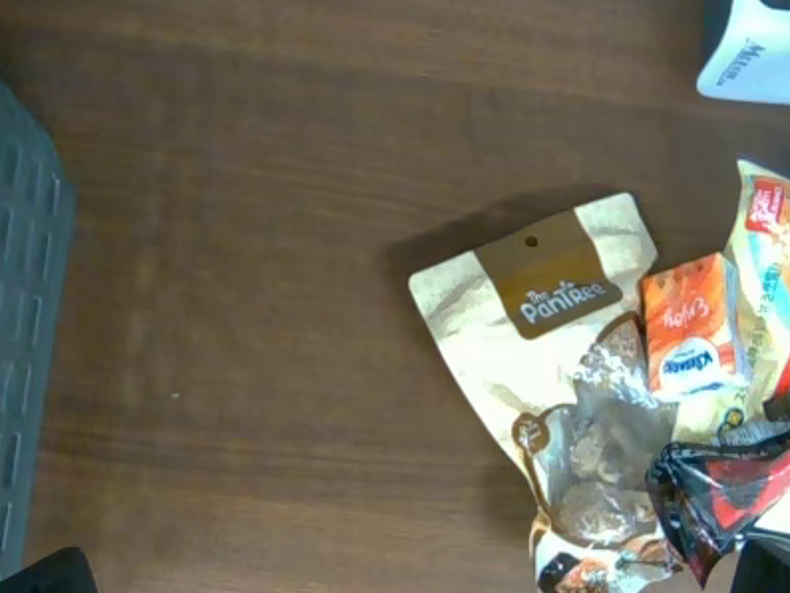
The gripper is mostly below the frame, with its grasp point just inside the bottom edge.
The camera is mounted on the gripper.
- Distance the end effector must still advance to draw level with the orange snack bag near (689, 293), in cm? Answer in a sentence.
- It's 27.1 cm.
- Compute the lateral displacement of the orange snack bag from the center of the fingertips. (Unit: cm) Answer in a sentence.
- My estimate is 15.3 cm to the right.
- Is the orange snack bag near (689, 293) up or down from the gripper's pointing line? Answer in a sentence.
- Go down.
